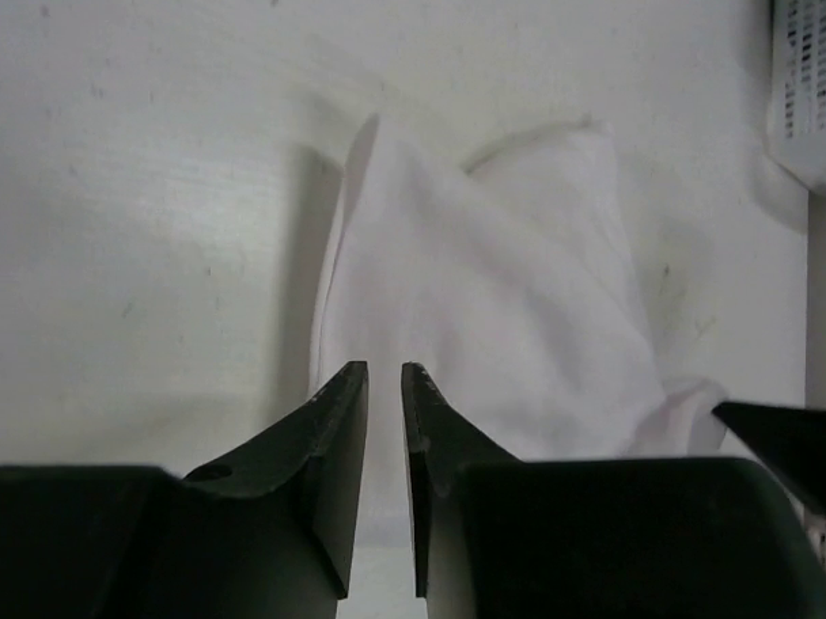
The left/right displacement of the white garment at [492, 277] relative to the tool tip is 48 mm right.
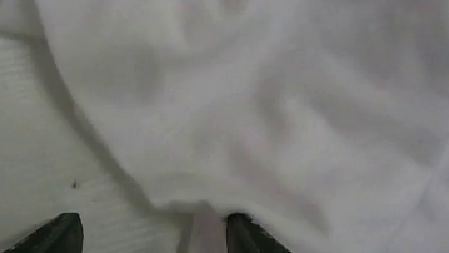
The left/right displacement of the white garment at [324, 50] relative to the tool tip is 56 mm right.
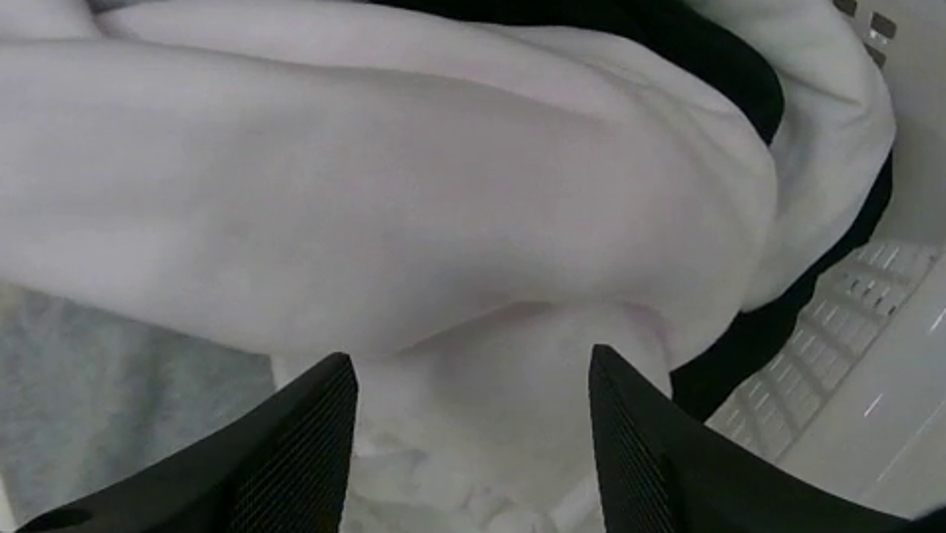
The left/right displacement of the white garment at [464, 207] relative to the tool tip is 1 mm left.
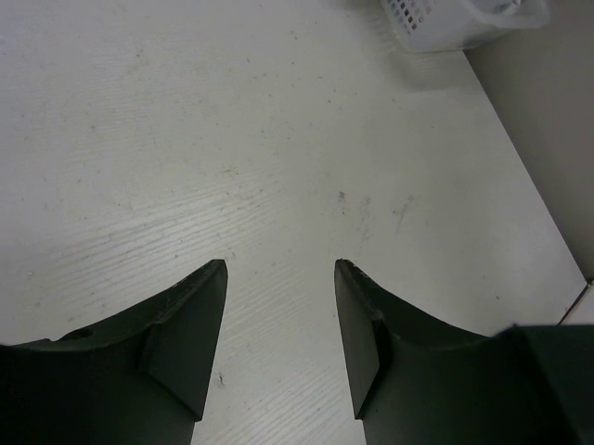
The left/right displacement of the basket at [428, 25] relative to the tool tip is 176 mm right.
